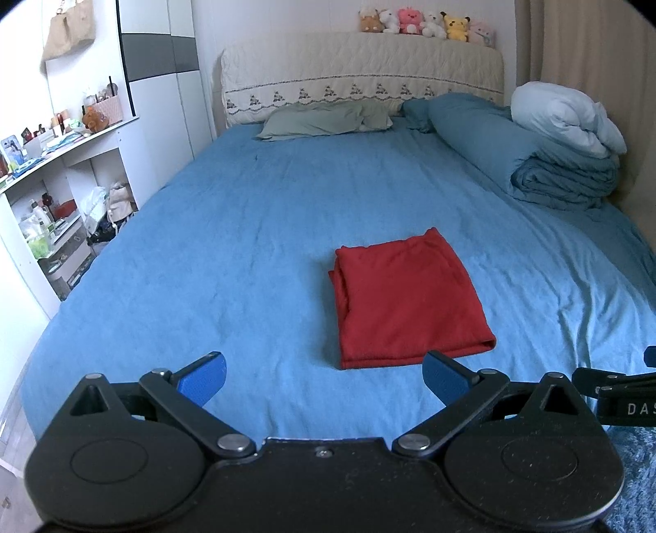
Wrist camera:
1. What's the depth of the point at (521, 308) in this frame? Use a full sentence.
Along the camera's viewing axis, the point at (521, 308) is 1.5ft out.
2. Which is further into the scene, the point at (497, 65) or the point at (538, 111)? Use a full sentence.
Between the point at (497, 65) and the point at (538, 111), the more distant from the lens is the point at (497, 65).
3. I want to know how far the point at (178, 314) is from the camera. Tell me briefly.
Measured from the camera, the point at (178, 314) is 1.6ft away.
